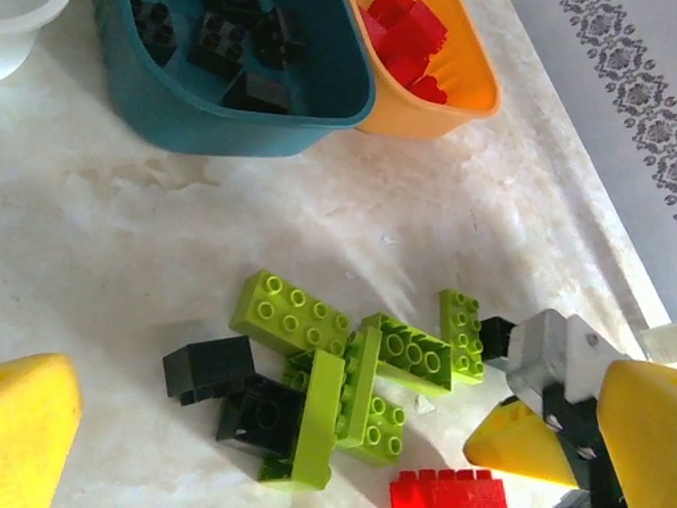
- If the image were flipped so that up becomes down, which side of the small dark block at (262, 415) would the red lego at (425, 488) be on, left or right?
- Right.
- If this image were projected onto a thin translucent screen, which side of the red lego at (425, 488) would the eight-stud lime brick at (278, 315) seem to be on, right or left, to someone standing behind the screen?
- Right.
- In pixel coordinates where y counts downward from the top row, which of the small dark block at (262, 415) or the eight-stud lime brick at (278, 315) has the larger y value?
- The small dark block.
